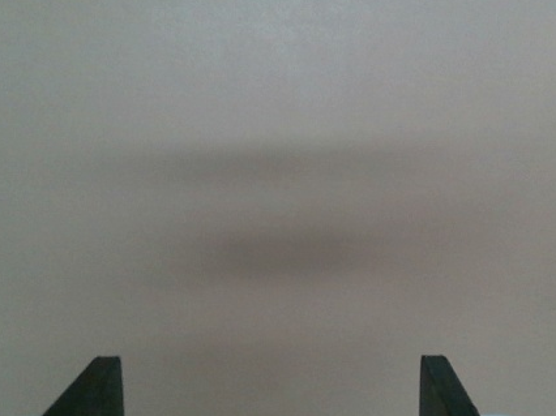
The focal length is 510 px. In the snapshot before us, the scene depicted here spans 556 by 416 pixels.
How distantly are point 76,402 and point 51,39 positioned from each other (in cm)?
37.8

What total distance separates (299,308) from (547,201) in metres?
0.252

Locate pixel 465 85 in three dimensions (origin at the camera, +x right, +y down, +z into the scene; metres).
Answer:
(0.164, -0.107, 0.427)

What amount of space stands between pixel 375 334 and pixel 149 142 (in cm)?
27.7

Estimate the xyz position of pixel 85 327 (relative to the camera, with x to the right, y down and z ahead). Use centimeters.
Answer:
(-18.1, 11.3, 49.5)

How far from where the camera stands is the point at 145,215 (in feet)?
1.531

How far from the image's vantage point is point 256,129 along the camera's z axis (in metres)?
0.444

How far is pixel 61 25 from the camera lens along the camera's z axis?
422 millimetres

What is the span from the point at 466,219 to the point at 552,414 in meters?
0.230

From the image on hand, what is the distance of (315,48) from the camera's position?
42.3 centimetres

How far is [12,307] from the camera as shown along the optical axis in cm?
49.0

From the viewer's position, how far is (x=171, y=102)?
43.8cm

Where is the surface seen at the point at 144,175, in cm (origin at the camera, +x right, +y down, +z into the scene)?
(-11.9, -3.0, 45.6)

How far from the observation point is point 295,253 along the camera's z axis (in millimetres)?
474

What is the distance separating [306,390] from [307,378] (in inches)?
0.51

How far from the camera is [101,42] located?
42.5 cm

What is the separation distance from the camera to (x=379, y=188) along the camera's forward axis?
17.95 inches

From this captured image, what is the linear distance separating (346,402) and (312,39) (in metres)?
0.349
